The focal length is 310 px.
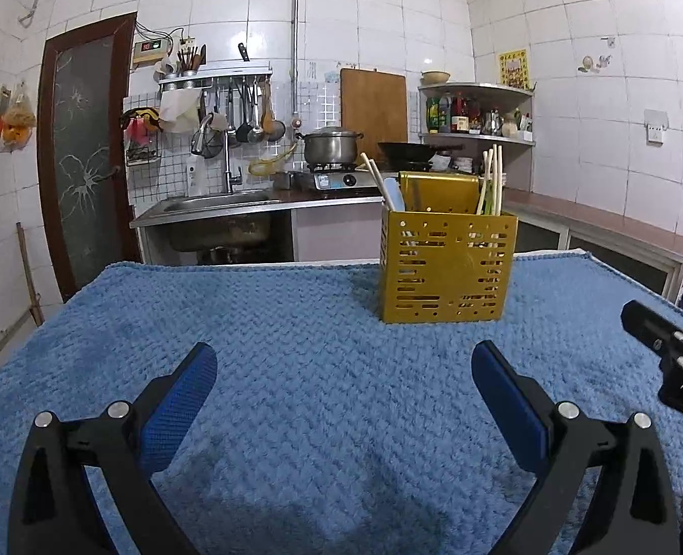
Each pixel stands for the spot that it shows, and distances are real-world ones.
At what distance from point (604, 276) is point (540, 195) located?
1.28m

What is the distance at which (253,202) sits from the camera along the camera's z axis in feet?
3.94

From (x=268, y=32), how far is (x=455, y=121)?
119.8cm

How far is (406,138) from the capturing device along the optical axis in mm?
1742

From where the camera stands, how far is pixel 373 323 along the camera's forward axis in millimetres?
351

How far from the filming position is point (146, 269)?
1.560 ft

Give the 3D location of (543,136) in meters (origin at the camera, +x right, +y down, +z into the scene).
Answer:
(1.211, -0.820, 1.421)

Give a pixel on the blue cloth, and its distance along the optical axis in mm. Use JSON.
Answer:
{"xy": [292, 416], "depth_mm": 223}

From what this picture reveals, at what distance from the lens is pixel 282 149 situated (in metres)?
1.52

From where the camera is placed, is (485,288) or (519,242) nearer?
(485,288)

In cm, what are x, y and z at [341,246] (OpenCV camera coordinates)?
(0.1, -12.8, 129.3)

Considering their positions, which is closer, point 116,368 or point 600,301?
point 116,368

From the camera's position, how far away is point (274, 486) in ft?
0.54

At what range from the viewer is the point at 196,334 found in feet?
1.05

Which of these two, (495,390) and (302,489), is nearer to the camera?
(495,390)

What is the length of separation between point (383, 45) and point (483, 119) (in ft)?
2.51

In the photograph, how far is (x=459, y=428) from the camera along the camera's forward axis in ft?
0.67

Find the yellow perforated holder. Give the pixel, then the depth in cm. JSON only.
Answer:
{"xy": [446, 267], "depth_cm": 32.5}

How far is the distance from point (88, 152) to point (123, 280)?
4.604 feet
